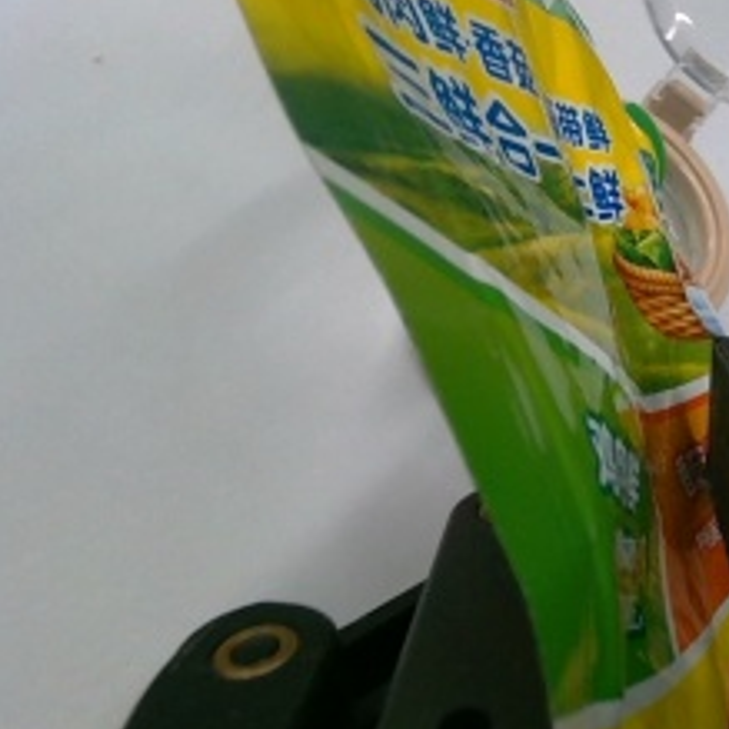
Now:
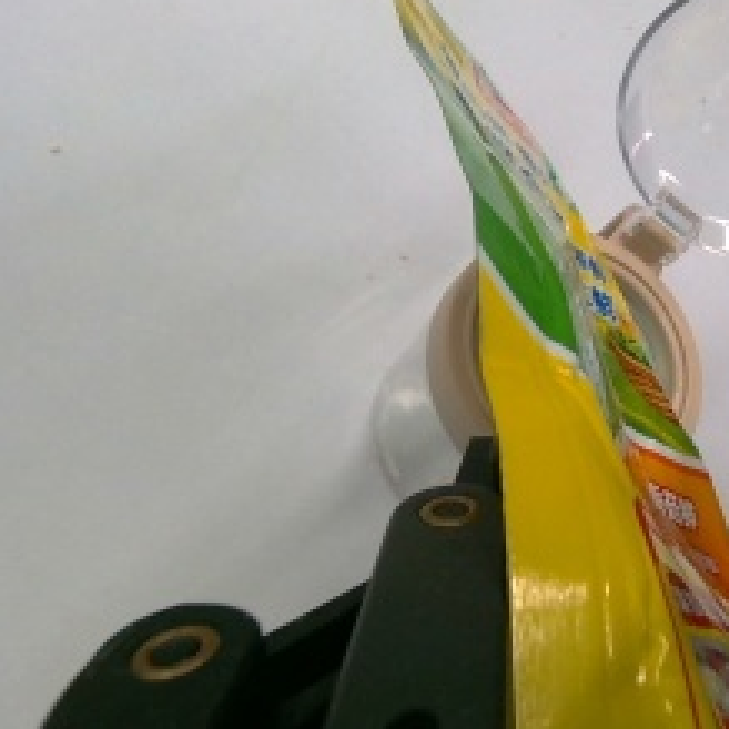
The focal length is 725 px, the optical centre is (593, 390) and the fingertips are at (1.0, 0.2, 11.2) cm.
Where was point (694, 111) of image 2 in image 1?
out of view
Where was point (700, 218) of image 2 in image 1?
[724, 74]
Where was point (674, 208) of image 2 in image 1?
[699, 67]
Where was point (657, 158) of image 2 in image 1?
[680, 6]
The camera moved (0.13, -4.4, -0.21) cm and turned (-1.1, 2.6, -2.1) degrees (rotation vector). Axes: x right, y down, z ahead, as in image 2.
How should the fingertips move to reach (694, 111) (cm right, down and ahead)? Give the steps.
Match in image 1: out of view, so can't triangulate
Depth ≈ 19.0 cm
Right of the camera = (x - centre x) * depth / focal length = (694 - 593) * 19.0 / 725 = 2.6 cm
Down from the camera = (y - centre y) * depth / focal length = (111 - 390) * 19.0 / 725 = -7.3 cm
Offset = (right, down, depth) - fingertips = (2.6, -7.3, 19.0) - (1.0, 0.2, 11.2) = (1.6, -7.5, 7.8) cm
Between the fingers? no
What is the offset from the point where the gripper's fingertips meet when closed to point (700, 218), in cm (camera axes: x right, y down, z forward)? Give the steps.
Match in image 1: (724, 74)
Lens distortion: small
Without the rotation = (724, 74) rotated by (1.1, -2.6, 2.1) degrees = (703, 64)
Shift in y = 64 - 218 = -154 px
Pixels from centre = 64 - 390 = -326 px
Depth = (focal length * move down - pixels from centre * move ahead) / shift = (725 * (-4.4) - (-326) * (-0.21)) / (-154) = (-3190 - 68.46) / (-154) = -3258.46 / (-154) = 21.2 cm
Right of the camera = (x - centre x) * depth / focal length = (700 - 593) * 21.2 / 725 = 3.1 cm
Down from the camera = (y - centre y) * depth / focal length = (218 - 390) * 21.2 / 725 = -5.0 cm
Offset = (right, down, depth) - fingertips = (3.1, -5.0, 21.2) - (1.0, 0.2, 11.2) = (2.1, -5.2, 10.0) cm
Between the fingers? no
